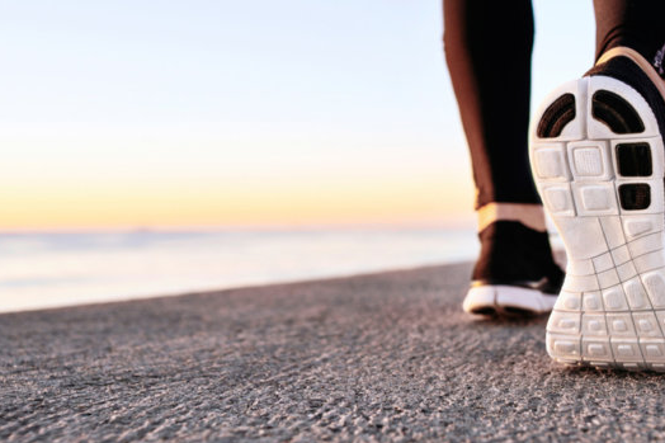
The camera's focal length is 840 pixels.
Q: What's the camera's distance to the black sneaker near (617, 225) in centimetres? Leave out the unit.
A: 64.4
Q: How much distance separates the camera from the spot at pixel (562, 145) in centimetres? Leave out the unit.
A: 64.2
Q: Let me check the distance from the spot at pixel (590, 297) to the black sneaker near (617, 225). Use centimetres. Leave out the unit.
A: 5.9
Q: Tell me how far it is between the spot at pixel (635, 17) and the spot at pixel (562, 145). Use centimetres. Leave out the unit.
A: 13.9
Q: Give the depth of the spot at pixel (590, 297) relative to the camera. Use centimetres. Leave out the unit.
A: 65.3
